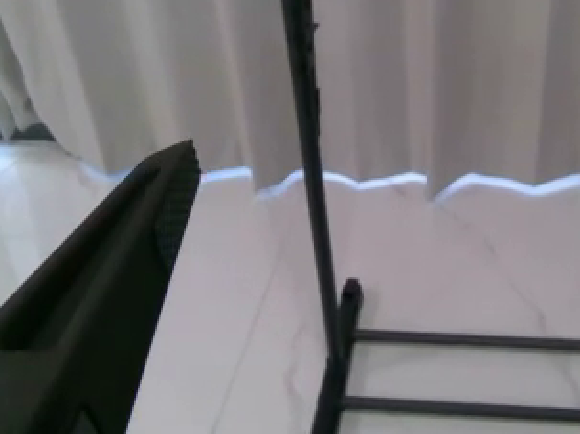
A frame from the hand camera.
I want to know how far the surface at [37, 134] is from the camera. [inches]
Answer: 71.4 in
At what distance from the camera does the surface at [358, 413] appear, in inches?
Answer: 38.8 in
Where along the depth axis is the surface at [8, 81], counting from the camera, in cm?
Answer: 168.2 cm
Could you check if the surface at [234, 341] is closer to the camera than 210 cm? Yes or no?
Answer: yes
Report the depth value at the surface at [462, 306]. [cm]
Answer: 114.0 cm
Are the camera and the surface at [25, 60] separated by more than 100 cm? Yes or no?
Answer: yes
